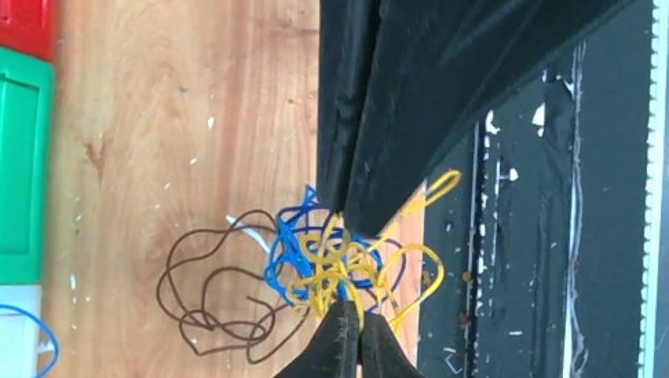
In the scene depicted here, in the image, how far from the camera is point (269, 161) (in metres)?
0.375

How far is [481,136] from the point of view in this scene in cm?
39.6

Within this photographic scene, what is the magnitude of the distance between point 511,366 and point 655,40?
24.7cm

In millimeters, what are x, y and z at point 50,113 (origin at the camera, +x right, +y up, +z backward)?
(-156, 41, -339)

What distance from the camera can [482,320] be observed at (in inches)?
14.97

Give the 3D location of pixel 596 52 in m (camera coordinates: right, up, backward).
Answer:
(0.179, 0.092, -0.405)

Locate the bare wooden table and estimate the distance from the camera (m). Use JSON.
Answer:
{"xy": [183, 77], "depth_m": 0.375}

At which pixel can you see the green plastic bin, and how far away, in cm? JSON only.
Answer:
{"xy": [18, 160], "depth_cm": 32.1}

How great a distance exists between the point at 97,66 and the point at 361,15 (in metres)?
0.321

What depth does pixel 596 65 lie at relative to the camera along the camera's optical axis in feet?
1.327

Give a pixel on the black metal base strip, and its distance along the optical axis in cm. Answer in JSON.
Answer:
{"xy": [595, 326], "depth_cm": 38.3}

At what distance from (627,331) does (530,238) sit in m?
0.093

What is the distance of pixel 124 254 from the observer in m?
0.359

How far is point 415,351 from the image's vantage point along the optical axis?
372 millimetres

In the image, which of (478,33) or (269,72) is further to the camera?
(269,72)

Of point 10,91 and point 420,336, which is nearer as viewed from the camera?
point 10,91

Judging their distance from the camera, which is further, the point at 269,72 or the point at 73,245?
the point at 269,72

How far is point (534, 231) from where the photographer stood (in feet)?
1.278

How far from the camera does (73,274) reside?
1.164ft

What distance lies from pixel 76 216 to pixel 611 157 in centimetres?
34.6
